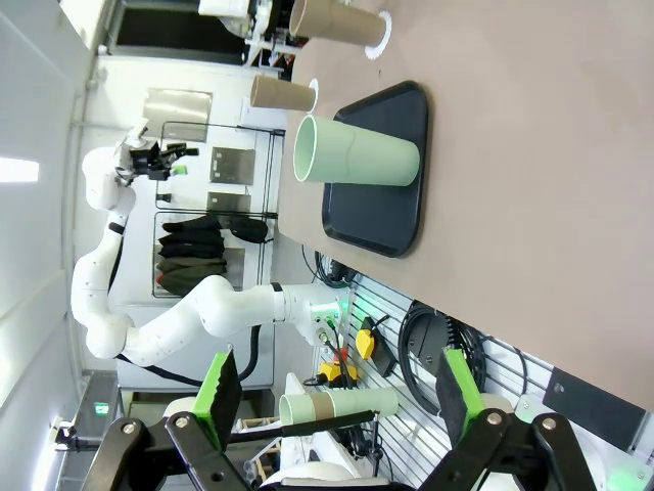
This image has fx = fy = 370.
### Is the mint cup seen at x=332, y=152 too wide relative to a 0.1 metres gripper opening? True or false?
False

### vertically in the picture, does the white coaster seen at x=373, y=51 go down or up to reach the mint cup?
Down

